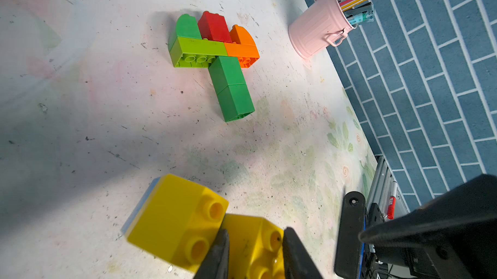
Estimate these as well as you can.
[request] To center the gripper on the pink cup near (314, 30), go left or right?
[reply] Right.
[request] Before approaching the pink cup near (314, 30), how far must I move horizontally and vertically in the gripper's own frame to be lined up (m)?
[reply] 0.128 metres right, then 0.084 metres up.
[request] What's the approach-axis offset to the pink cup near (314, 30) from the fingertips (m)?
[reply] Around 0.381 metres.
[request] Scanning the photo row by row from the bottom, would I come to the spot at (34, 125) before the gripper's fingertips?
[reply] No.
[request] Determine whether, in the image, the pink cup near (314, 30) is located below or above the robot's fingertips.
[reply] Above.
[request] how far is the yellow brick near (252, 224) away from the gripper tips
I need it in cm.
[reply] Around 1.3 centimetres.
